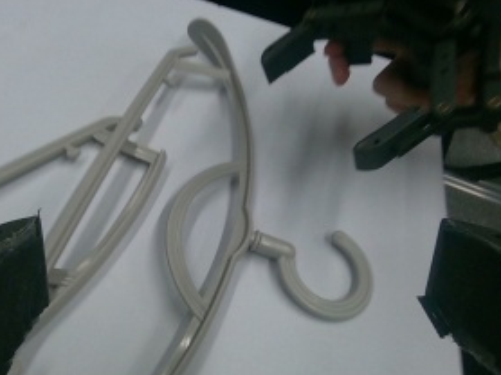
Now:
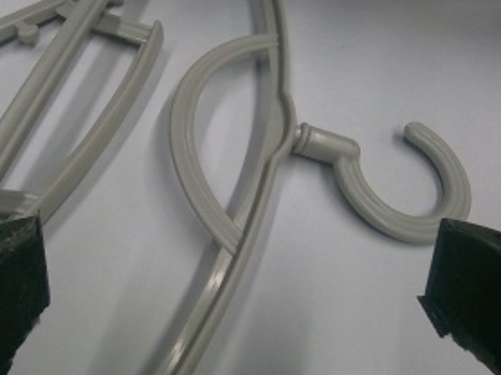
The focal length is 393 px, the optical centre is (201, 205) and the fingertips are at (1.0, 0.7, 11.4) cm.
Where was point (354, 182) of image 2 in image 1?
[289, 275]
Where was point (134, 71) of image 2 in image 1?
[146, 182]
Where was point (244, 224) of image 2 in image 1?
[210, 300]
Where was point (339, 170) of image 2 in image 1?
[280, 265]
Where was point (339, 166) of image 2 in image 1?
[280, 263]
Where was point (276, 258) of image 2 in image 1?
[231, 328]
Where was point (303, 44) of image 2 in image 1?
[266, 168]
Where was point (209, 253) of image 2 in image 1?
[185, 321]
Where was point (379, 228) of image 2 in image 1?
[306, 308]
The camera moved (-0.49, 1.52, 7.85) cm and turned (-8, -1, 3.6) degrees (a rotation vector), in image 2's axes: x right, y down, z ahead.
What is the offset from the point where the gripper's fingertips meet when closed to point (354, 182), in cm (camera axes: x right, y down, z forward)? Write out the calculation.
Match in image 1: (289, 275)
Lens distortion: small
Without the rotation = (289, 275) rotated by (8, 1, -3.6) degrees = (297, 214)
Parallax in x = 297 - 354 = -57 px
Pixels from centre = 297 - 201 = 96 px
Depth = (focal length · move right - pixels from centre · move ahead) / parallax = (393 · (-0.49) - 96 · 7.85) / (-57) = (-192.57 - 753.6) / (-57) = -946.17 / (-57) = 16.6 cm
Right of the camera = (x - centre x) · depth / focal length = (354 - 201) · 16.6 / 393 = 6.5 cm
Down from the camera = (y - centre y) · depth / focal length = (182 - 205) · 16.6 / 393 = -1.0 cm
Offset = (right, down, depth) - fingertips = (6.5, -1.0, 16.6) - (1.0, 0.7, 11.4) = (5.5, -1.7, 5.2) cm
Would the fingertips close on that exact spot? no
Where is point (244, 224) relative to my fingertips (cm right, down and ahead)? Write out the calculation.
Match in image 1: (210, 300)
Lens distortion: small
Without the rotation = (210, 300) rotated by (8, 1, -3.6) degrees = (221, 243)
Parallax in x = 221 - 244 = -23 px
Pixels from centre = 221 - 201 = 20 px
Depth = (focal length · move right - pixels from centre · move ahead) / parallax = (393 · (-0.49) - 20 · 7.85) / (-23) = (-192.57 - 157) / (-23) = -349.57 / (-23) = 15.2 cm
Right of the camera = (x - centre x) · depth / focal length = (244 - 201) · 15.2 / 393 = 1.7 cm
Down from the camera = (y - centre y) · depth / focal length = (224 - 205) · 15.2 / 393 = 0.7 cm
Offset = (right, down, depth) - fingertips = (1.7, 0.7, 15.2) - (1.0, 0.7, 11.4) = (0.7, 0.0, 3.8) cm
Would the fingertips close on that exact spot? no
